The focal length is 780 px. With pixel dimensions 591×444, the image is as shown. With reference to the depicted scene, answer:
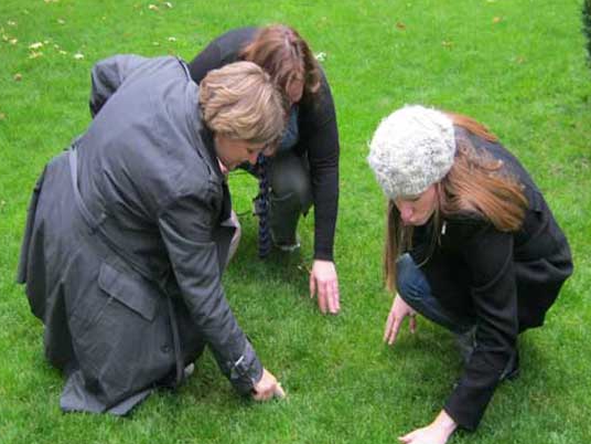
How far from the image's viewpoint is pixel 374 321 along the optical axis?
11.6 ft

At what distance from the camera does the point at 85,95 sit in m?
6.31

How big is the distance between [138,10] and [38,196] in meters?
6.41

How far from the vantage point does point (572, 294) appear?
3634 mm

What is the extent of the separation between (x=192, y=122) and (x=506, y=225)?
106 centimetres

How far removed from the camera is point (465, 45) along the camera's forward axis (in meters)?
7.23

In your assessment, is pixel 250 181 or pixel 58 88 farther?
pixel 58 88

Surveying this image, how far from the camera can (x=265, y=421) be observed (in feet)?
9.41

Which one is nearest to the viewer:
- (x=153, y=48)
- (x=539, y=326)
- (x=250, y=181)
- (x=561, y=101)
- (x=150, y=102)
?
(x=150, y=102)

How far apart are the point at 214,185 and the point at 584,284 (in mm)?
2071

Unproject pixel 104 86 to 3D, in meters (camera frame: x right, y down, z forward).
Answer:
(-0.79, -0.56, 3.20)

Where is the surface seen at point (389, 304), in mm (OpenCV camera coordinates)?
(445, 388, 3665)

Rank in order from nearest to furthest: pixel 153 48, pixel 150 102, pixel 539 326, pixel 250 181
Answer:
pixel 150 102
pixel 539 326
pixel 250 181
pixel 153 48

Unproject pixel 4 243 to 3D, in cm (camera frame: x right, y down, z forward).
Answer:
(-154, 11, 412)

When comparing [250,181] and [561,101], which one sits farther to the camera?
[561,101]

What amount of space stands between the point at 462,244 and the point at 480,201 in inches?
7.1

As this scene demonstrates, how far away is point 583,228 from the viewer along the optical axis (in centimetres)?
423

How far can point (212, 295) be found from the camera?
264cm

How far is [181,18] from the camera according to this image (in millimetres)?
8480

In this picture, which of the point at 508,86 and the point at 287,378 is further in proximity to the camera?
the point at 508,86

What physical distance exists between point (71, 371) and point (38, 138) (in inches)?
113

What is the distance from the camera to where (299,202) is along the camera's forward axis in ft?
12.4

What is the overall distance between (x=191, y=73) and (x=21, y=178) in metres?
1.95
